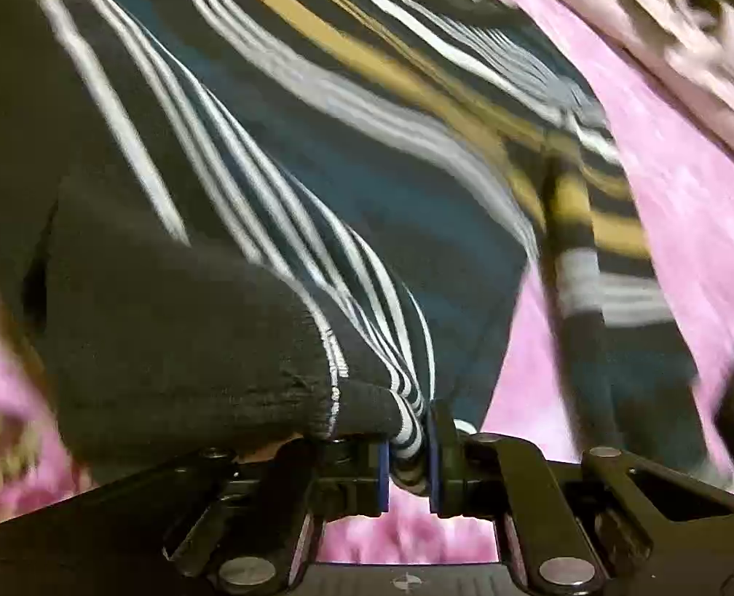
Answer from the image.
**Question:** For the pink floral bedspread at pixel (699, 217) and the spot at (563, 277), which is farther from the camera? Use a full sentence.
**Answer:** Between the pink floral bedspread at pixel (699, 217) and the spot at (563, 277), the object deeper in the scene is the pink floral bedspread at pixel (699, 217).

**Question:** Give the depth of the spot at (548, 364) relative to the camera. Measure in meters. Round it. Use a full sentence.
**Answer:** The distance from the camera to the spot at (548, 364) is 0.33 meters.

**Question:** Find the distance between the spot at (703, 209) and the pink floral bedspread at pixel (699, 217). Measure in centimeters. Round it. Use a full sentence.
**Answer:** distance from the spot at (703, 209) to the pink floral bedspread at pixel (699, 217) is roughly 2 centimeters

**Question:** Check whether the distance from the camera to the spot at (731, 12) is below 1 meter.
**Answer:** yes

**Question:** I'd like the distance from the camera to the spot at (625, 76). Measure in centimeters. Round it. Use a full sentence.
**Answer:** Looking through the camera, the spot at (625, 76) is about 51 centimeters away.

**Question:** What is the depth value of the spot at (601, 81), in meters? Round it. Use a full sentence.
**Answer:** Seen from the camera, the spot at (601, 81) lies at a depth of 0.49 meters.

